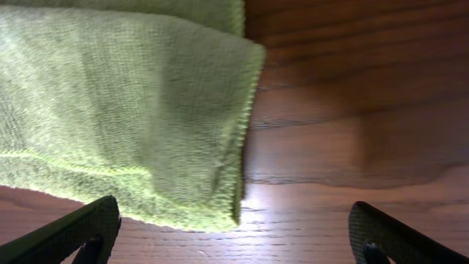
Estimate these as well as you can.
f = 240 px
Input: distance left right from fingers to the green cloth seen at 127,83? Give it in millimetres.
Output: Left: 49 mm
Input: Tell me the up/down offset of the green cloth seen at 127,83 relative to the end effector's line of sight in the wrist image. Give it in millimetres.
Output: Up: 45 mm
Input: Question for the scene: gripper goes 87 mm ahead in its facing direction — is the green cloth seen at 127,83 still beyond it?
Output: Nope
